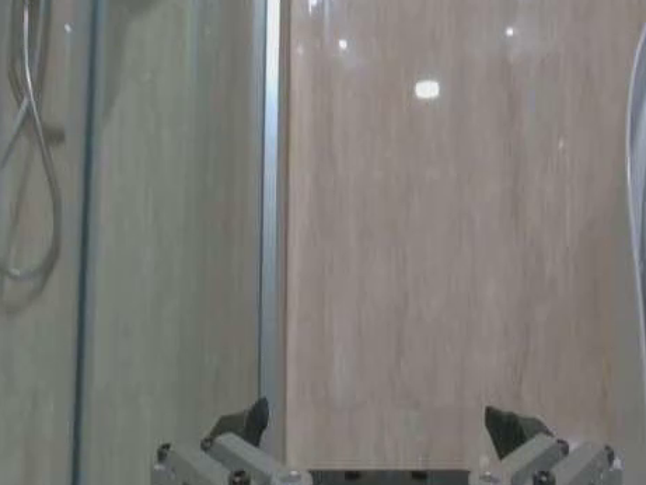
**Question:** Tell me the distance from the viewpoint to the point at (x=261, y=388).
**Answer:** 685 mm.

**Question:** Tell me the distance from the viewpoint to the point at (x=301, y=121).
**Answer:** 766 mm.

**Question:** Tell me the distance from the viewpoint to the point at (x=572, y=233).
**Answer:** 636 mm.

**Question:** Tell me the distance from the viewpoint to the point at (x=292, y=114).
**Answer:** 773 mm.

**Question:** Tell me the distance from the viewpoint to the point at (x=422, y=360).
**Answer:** 657 mm.

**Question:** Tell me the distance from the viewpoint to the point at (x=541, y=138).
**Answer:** 668 mm.

